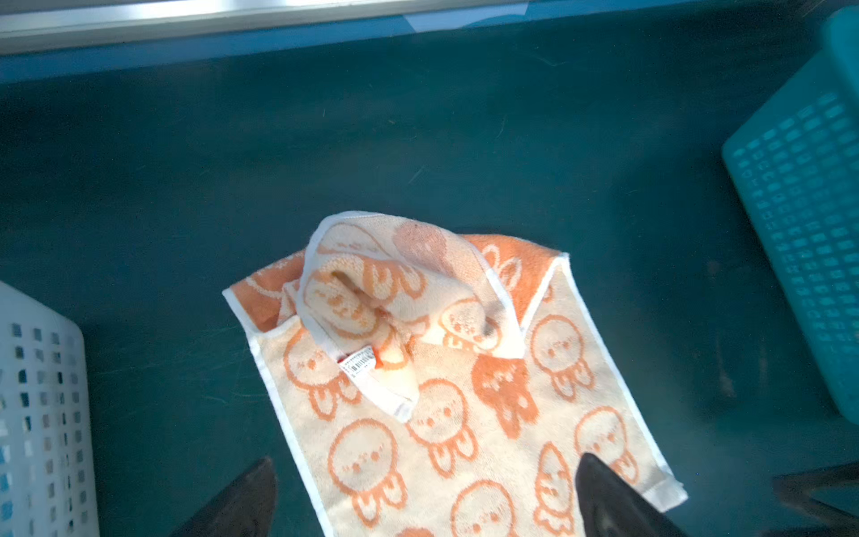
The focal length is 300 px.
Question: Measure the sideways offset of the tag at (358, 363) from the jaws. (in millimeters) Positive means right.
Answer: -41

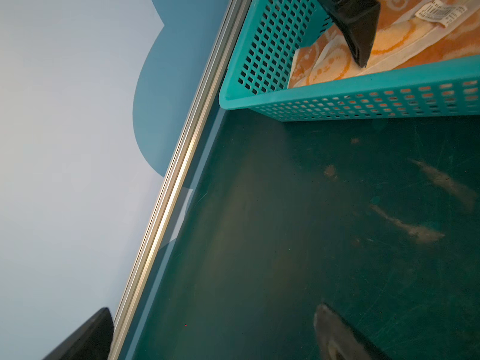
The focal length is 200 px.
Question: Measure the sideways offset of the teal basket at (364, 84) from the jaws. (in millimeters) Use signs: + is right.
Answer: +120

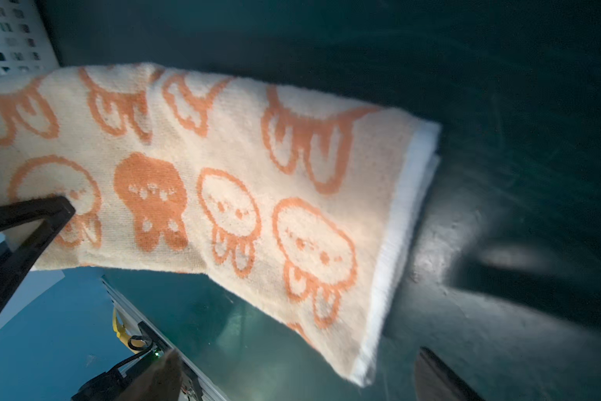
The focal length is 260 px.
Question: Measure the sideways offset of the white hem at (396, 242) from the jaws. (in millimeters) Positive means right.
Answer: +44

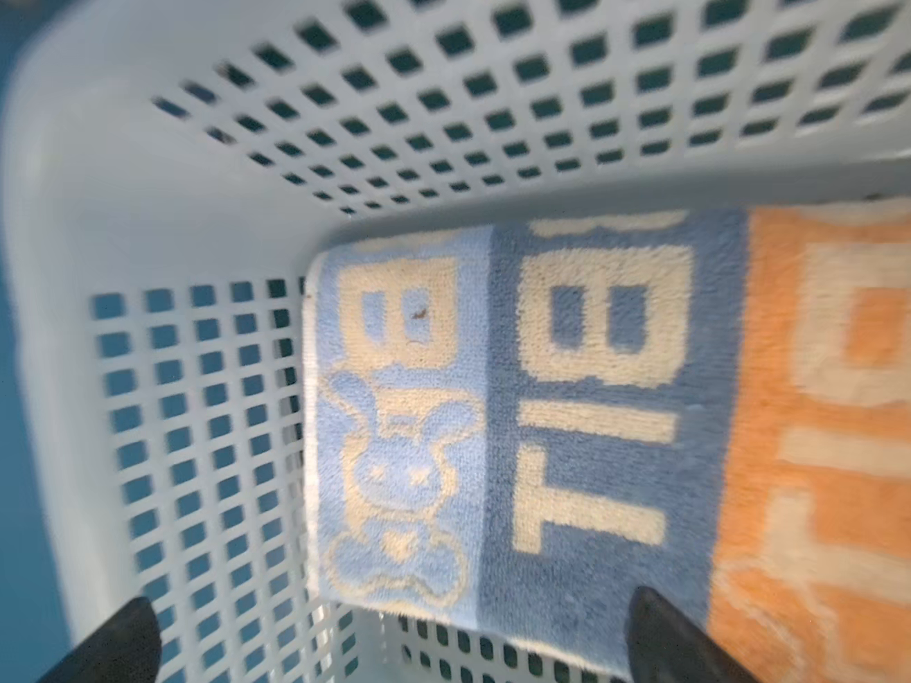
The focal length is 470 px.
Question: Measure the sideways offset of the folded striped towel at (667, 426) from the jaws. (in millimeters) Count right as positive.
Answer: +78

